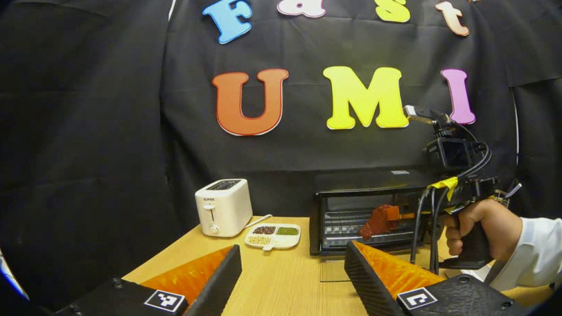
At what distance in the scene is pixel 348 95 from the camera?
804mm

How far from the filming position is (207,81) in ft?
2.762

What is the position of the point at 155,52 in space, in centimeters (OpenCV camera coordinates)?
(-52.3, -48.2, 70.3)

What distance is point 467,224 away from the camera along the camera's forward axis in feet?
0.682

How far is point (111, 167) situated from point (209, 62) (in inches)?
24.32

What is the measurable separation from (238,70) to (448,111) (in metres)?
0.919

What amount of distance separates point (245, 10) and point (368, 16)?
1.881 ft

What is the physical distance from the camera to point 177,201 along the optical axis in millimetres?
884

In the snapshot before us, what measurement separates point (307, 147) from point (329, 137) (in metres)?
0.096

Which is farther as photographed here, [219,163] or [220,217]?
[219,163]

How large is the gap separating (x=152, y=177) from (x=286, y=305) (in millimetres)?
717

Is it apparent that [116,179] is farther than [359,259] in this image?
Yes

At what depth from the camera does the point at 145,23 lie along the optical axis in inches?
24.06

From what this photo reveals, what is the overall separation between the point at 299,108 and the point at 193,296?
0.813 metres

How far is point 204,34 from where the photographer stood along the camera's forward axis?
0.818m

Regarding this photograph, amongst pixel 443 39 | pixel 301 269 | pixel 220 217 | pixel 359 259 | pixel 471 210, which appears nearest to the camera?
pixel 359 259

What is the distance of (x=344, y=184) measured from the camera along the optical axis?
19.98 inches

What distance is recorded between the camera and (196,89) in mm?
824

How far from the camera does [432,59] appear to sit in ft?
2.391

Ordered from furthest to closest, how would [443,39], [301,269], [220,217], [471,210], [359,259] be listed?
1. [443,39]
2. [220,217]
3. [301,269]
4. [471,210]
5. [359,259]

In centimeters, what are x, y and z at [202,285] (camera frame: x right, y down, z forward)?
(-4.1, 7.4, 9.0)

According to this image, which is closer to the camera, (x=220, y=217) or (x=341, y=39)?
(x=220, y=217)

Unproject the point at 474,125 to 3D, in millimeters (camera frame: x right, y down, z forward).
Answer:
(868, -159, 705)
